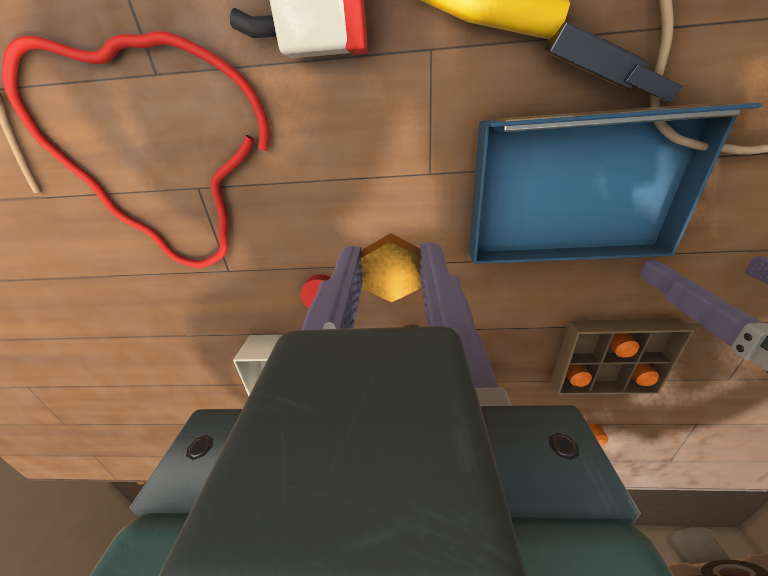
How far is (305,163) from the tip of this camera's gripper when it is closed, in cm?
16.3

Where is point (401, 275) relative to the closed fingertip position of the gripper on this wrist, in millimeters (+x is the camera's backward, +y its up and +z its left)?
(8, -10, -5)

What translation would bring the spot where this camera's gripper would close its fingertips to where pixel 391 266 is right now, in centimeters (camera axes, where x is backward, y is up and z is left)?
(1.1, -0.5, 0.0)

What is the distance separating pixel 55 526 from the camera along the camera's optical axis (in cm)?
184.0

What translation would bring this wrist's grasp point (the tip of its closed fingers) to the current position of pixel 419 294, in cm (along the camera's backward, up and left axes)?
(-17.3, -2.4, -3.6)

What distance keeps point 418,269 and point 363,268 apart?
1.13 inches

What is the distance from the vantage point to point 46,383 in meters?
0.450

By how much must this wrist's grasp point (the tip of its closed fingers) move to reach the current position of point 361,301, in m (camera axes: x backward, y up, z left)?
(-0.182, -0.032, 0.030)

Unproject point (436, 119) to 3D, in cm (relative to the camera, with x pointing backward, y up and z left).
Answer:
(-25.3, 14.1, -4.4)

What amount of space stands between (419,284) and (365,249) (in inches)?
1.36

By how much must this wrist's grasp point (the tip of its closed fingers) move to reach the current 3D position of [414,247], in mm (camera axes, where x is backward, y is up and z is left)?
(7, 5, -12)

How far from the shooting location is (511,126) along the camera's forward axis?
0.722 feet

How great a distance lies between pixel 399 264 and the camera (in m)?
0.156

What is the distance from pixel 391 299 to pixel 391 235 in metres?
0.035

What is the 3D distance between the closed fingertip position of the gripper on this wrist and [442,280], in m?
0.049

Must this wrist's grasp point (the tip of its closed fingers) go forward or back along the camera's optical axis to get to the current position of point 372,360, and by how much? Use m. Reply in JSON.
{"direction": "back", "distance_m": 0.123}

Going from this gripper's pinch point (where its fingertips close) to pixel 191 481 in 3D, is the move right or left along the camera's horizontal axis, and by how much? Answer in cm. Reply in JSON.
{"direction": "left", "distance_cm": 3.8}

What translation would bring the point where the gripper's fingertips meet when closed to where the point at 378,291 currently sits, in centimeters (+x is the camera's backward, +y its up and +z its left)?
(0.3, -1.8, 0.7)

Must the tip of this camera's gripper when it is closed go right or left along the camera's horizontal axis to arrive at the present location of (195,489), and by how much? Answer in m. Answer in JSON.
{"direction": "left", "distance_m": 0.036}

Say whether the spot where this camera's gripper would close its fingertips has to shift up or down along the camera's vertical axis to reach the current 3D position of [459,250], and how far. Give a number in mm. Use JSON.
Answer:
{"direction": "up", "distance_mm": 22}
